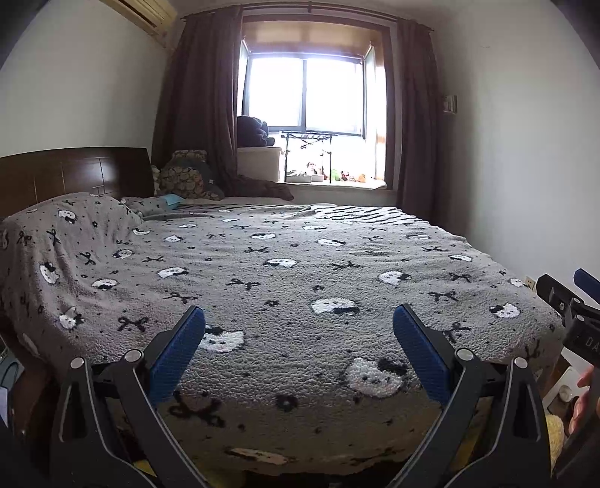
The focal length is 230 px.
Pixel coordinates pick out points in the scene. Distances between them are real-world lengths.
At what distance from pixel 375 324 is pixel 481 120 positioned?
6.144 feet

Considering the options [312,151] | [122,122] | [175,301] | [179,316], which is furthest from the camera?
[312,151]

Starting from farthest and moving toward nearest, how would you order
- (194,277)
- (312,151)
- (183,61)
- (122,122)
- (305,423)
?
(312,151) → (183,61) → (122,122) → (194,277) → (305,423)

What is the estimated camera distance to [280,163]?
192.6 centimetres

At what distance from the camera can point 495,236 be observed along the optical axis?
121.9cm

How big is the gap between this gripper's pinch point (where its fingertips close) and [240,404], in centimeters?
22.1

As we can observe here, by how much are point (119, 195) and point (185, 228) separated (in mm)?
770

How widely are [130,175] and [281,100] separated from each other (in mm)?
1836

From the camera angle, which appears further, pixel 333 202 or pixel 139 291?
pixel 333 202

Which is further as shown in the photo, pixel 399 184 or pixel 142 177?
pixel 399 184

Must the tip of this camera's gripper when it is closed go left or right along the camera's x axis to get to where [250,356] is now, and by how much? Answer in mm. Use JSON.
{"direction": "left", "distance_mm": 75}

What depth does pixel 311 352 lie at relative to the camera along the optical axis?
32.6 cm

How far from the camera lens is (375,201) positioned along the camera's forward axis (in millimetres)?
1933

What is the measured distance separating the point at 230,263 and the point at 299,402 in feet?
1.562

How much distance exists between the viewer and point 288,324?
39.0 centimetres

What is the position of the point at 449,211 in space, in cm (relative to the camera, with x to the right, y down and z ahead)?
(134.0, -27.1, 175.7)

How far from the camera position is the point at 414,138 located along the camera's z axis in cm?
166.1

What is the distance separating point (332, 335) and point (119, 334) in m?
0.392

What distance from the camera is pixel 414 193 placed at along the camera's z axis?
1.787 meters

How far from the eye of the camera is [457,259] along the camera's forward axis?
25.91 inches

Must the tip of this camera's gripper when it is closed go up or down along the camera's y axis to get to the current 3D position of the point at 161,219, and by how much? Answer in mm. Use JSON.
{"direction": "up", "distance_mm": 157}

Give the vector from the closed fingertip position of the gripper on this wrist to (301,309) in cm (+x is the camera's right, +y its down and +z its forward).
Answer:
(0.2, 9.7, 30.6)

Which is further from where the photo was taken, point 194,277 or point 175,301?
point 194,277

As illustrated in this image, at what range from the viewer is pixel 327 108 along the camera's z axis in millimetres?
2360

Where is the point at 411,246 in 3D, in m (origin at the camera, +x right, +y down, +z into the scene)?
(0.413, 0.019, 0.789)

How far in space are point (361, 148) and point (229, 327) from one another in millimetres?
2577

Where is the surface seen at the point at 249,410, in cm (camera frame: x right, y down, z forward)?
(-6.5, 21.8, 23.4)
